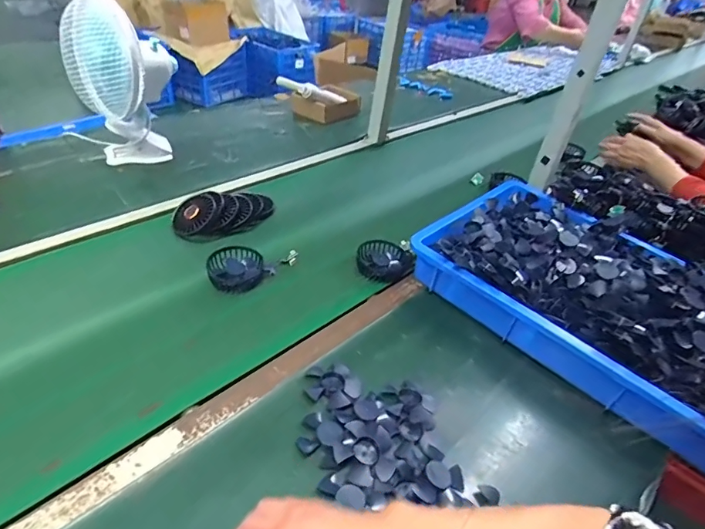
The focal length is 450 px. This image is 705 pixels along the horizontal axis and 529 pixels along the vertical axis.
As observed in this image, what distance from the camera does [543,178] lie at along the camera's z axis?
1065 millimetres

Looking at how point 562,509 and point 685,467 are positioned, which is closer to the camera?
point 562,509

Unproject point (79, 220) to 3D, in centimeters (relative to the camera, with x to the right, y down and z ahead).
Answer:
(-48.9, -7.8, 81.1)

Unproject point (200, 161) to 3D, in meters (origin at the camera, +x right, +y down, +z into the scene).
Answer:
(-0.348, -0.236, 1.035)

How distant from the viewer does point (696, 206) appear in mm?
799

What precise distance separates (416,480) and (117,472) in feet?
1.032

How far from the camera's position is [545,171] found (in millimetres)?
1042

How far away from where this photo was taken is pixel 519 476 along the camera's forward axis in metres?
0.533

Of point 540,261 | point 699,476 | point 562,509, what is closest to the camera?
point 562,509

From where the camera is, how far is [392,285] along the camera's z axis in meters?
0.758

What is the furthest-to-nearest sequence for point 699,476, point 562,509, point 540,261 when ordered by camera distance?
point 540,261 → point 699,476 → point 562,509

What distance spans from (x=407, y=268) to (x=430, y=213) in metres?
0.432

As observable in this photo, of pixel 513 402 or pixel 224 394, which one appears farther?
pixel 513 402

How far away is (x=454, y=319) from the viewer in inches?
28.21

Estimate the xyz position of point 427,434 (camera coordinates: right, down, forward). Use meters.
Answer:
(0.091, 0.205, 0.546)

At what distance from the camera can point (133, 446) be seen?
1.617 ft

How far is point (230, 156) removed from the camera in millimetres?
1072

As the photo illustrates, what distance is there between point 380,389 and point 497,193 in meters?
0.504

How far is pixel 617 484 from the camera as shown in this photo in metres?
0.586

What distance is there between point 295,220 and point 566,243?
699mm

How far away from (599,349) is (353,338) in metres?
0.328

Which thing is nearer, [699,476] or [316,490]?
[316,490]

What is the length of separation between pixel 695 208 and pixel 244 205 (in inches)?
31.83
